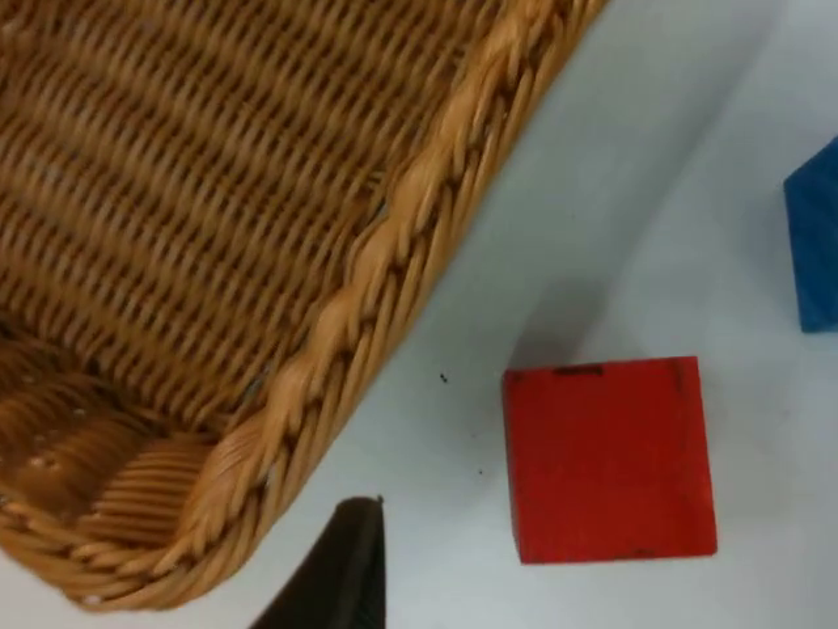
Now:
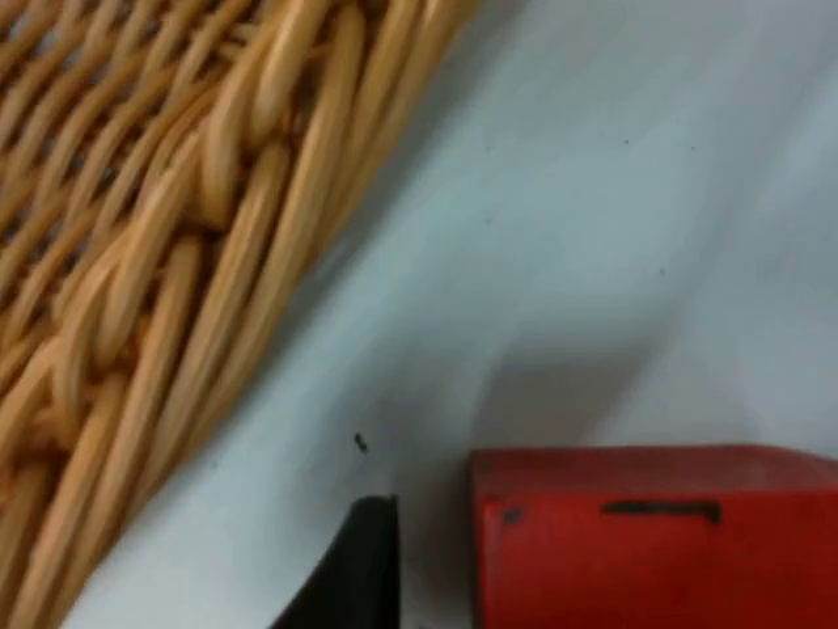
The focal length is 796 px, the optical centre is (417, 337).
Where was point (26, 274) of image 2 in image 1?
[275, 298]
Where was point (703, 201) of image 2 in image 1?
[618, 242]
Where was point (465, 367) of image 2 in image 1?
[498, 335]
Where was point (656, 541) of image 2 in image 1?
[578, 384]
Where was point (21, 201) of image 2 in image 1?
[271, 261]
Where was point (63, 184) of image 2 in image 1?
[290, 252]
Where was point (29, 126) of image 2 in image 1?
[273, 224]
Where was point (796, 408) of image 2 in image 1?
[672, 346]
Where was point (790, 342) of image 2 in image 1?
[667, 312]
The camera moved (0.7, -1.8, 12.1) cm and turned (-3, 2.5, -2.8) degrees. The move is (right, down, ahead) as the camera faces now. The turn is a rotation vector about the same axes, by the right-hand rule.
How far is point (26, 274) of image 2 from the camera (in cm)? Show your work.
In image 1: (275, 298)
Lens distortion: small
Without the rotation = (275, 298) rotated by (3, -2.5, 2.8) degrees = (241, 248)
Disparity in x = 241 - 26 = 215 px
Pixels from centre = 241 - 417 = -176 px
Depth = (focal length * move right - pixels from centre * move ahead) / disparity = (796 * 0.7 - (-176) * 12.1) / 215 = (557.2 - (-2129.6)) / 215 = 2686.8 / 215 = 12.5 cm
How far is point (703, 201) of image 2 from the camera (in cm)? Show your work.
In image 1: (618, 242)
Lens distortion: small
Without the rotation = (618, 242) rotated by (3, -2.5, 2.8) degrees = (588, 210)
Disparity in x = 588 - 703 = -115 px
Pixels from centre = 588 - 417 = 171 px
Depth = (focal length * move right - pixels from centre * move ahead) / disparity = (796 * 0.7 - 171 * 12.1) / (-115) = (557.2 - 2069.1) / (-115) = -1511.9 / (-115) = 13.1 cm
